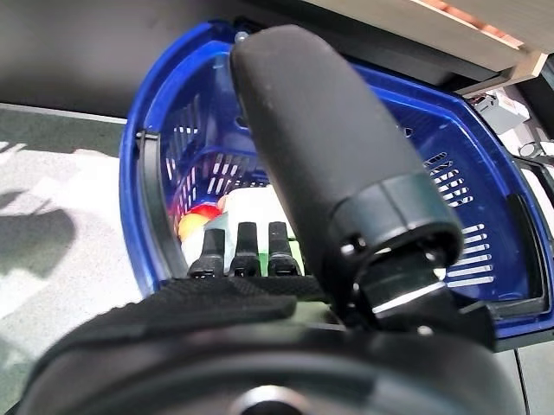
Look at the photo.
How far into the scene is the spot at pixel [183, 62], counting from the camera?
9.4 in.

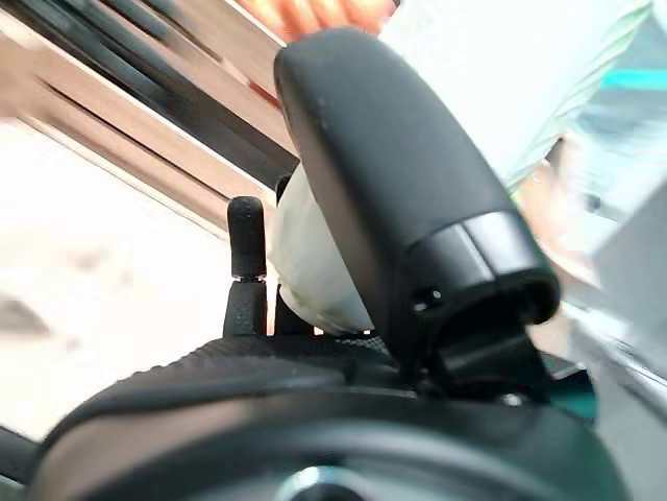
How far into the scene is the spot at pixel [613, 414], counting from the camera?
37.5 in.

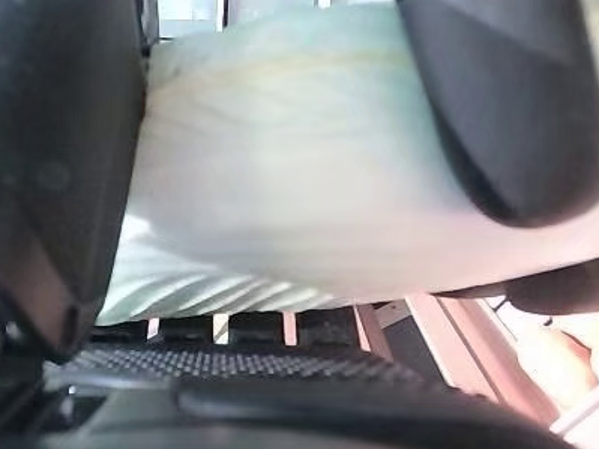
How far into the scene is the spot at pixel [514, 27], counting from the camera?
2.9 in.

